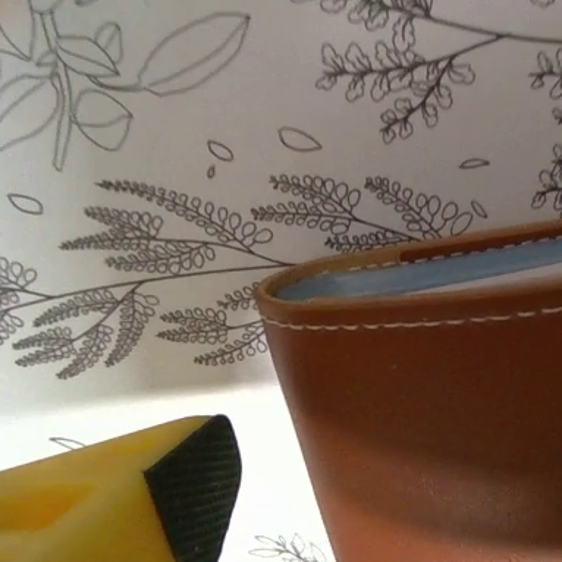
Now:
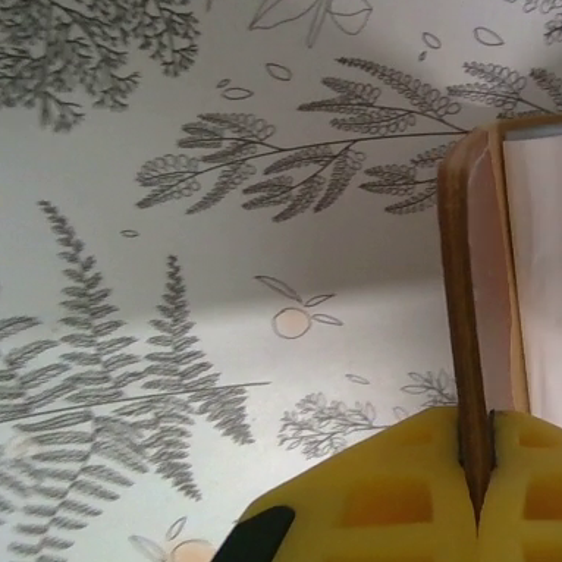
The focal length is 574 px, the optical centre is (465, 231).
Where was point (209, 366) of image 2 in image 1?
hidden
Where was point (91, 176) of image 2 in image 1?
out of view
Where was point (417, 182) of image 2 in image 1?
[230, 328]
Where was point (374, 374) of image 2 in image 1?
hidden
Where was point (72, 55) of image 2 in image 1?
out of view
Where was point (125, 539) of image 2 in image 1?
out of view
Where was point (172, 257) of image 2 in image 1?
out of view
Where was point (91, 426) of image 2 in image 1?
out of view
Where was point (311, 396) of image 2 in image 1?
hidden
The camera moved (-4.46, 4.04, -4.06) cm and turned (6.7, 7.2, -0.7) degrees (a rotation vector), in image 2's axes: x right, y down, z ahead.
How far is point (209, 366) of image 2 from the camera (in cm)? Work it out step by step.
Same point in image 1: hidden, so can't triangulate
Estimated depth ≈ 13.5 cm
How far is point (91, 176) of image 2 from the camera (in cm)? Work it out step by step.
Same point in image 1: out of view, so can't triangulate
Estimated depth ≈ 12.4 cm
